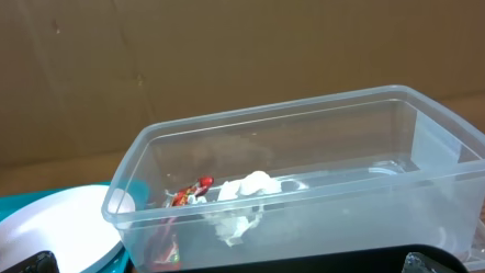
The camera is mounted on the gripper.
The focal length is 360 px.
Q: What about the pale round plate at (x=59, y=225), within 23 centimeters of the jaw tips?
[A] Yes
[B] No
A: B
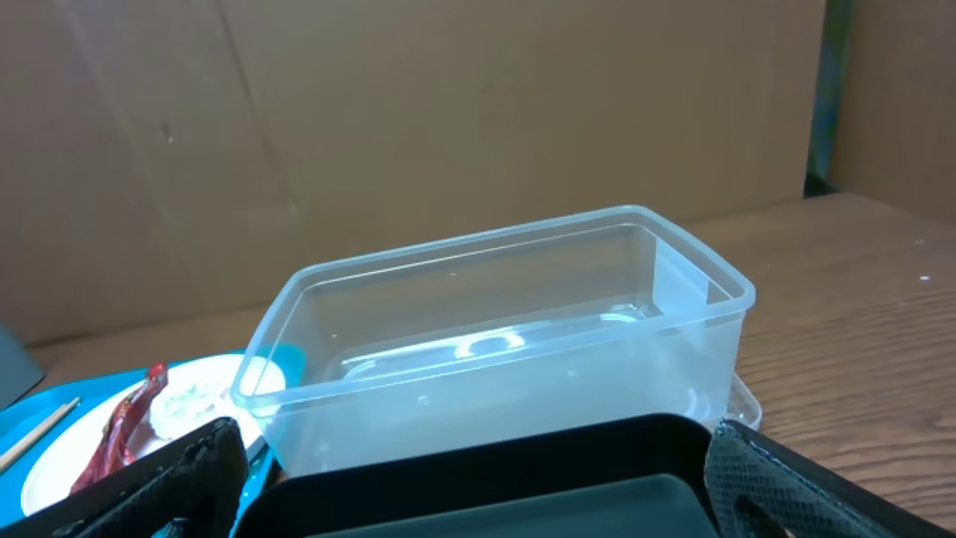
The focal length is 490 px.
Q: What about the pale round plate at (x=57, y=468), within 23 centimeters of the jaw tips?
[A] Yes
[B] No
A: B
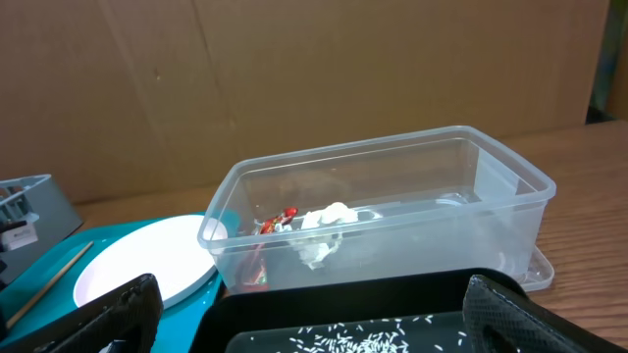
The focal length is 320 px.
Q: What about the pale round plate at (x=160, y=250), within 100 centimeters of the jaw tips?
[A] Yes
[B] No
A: A
